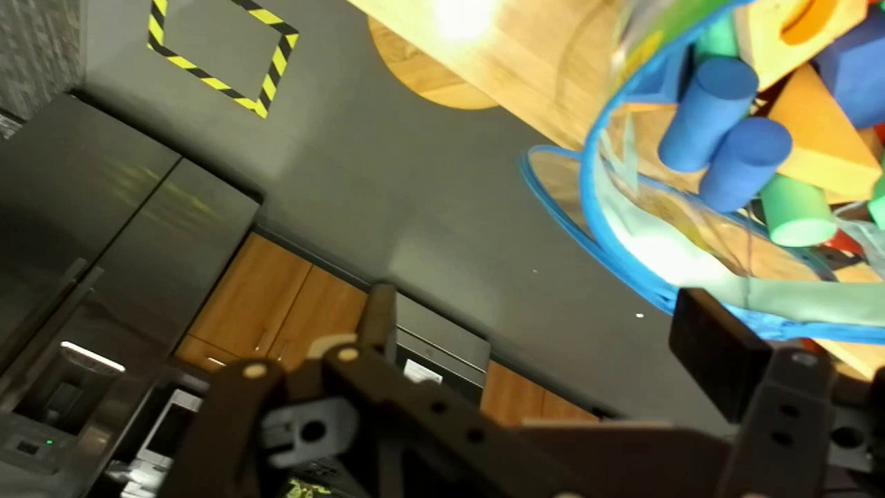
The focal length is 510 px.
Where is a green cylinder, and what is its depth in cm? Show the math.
Pixel: (795, 210)
Opposite edges: (791, 178), (806, 247)
Span in the image = √((806 − 791)² + (247 − 178)²) = 71 px
True span ≈ 5.1 cm
Depth = focal length × true span / span in the image = 510 × 5.1 / 71 = 36.6 cm
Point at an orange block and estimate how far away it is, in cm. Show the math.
Pixel: (819, 139)
Opposite edges: (778, 95), (854, 201)
Span in the image = √((854 − 778)² + (201 − 95)²) = 130 px
True span ≈ 8.9 cm
Depth = focal length × true span / span in the image = 510 × 8.9 / 130 = 34.9 cm
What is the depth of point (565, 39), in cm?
49.7
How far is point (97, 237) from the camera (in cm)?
197.0
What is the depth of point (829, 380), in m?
0.107
